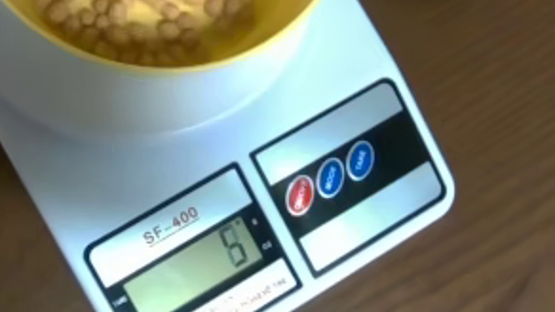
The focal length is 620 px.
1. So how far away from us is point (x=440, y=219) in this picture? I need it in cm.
about 28.1 cm
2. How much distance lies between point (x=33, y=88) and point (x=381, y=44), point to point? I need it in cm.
about 13.9 cm
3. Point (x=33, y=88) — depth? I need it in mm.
about 203 mm
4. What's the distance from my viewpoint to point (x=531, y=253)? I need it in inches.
about 11.4 in
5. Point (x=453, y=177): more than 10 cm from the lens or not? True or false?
true
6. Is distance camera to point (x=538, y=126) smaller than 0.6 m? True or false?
true
